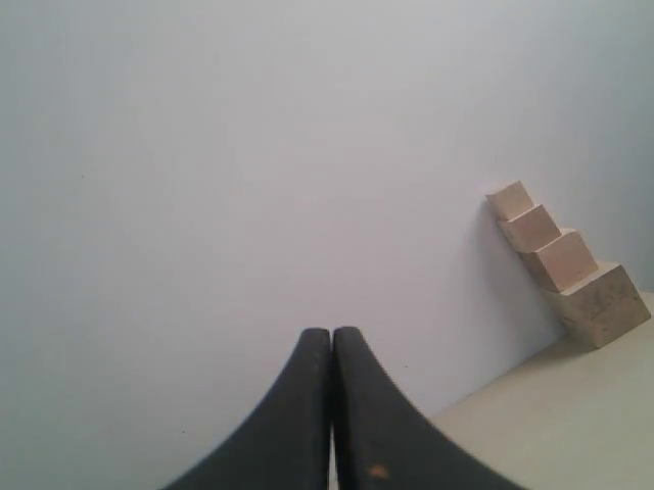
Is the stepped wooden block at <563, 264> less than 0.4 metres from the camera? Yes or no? No.
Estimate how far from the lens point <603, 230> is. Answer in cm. 70.1
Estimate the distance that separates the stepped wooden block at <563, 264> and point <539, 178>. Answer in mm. 124
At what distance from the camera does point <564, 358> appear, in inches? 25.5
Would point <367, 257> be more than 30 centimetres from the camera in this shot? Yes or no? Yes.
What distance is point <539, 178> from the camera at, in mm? 687
